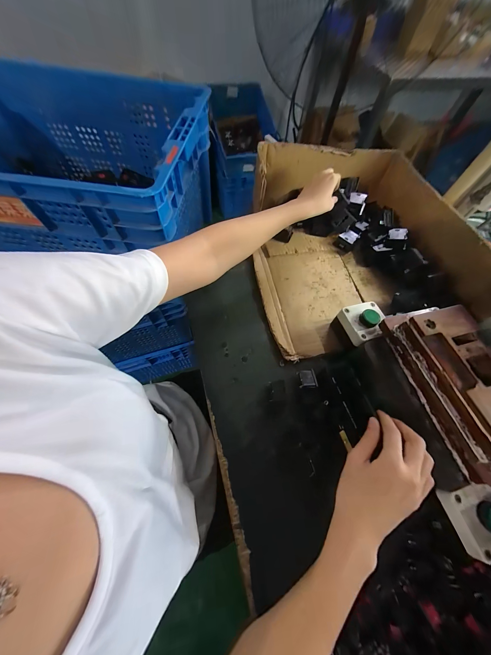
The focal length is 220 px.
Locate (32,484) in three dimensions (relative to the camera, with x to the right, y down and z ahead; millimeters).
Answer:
(-131, 96, 138)

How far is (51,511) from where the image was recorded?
0.142 metres

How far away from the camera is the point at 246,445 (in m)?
0.331

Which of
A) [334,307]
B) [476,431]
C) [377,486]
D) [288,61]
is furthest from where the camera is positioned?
[288,61]

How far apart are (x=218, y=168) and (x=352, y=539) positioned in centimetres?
154.0

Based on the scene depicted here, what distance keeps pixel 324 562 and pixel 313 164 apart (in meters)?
0.646

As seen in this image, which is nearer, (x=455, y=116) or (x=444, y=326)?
(x=444, y=326)

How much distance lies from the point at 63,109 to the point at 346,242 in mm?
706

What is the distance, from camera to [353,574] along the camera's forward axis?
216 millimetres

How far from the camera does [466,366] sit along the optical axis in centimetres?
27.5

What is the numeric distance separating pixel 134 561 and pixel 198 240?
321 mm

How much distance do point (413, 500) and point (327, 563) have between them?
0.107 metres

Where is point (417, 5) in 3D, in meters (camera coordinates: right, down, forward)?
(0.713, -1.331, 0.930)

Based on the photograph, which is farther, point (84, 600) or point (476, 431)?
point (476, 431)

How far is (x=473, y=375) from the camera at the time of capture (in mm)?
270

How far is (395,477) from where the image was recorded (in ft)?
0.724

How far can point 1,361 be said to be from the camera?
0.137 m

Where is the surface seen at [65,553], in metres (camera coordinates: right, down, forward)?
(-0.112, 0.141, 0.140)

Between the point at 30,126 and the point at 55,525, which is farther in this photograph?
the point at 30,126

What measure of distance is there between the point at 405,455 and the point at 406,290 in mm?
300

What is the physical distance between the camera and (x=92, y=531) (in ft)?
0.509

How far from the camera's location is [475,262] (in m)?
0.396

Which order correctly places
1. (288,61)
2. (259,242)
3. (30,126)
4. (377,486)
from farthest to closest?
1. (288,61)
2. (30,126)
3. (259,242)
4. (377,486)
